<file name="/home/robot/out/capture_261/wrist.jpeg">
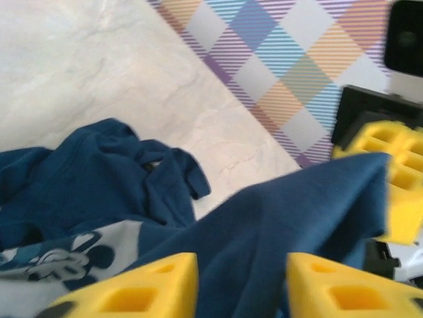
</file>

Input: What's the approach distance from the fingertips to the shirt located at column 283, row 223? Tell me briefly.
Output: Still 0.015 m.
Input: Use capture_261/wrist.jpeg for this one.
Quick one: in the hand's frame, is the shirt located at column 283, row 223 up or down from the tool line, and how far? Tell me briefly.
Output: Moving 0.006 m up aligns it.
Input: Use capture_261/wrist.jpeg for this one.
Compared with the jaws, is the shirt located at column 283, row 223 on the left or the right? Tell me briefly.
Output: right
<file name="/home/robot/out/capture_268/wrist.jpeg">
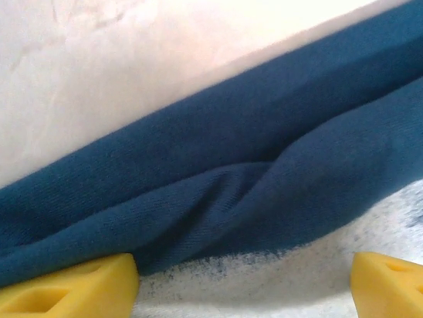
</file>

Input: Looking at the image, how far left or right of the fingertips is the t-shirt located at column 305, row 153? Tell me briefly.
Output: Just about 0.018 m to the right.
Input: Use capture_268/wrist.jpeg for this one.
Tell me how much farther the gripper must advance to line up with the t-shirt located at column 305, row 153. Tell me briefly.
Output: Around 0.010 m to go.
